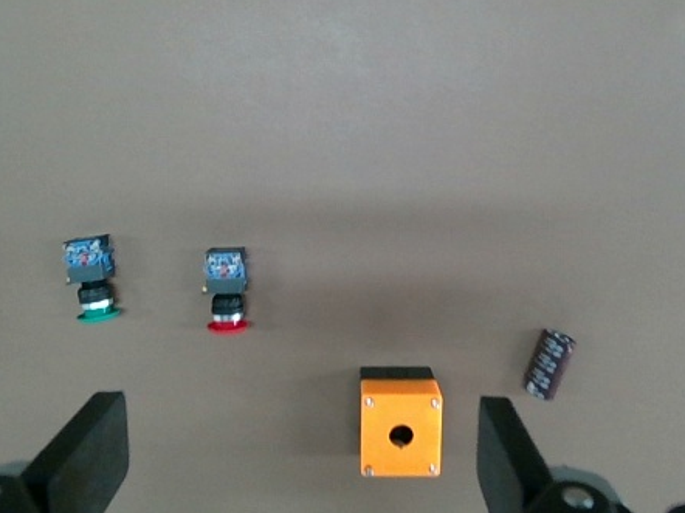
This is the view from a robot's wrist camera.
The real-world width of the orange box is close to 71 millimetres.
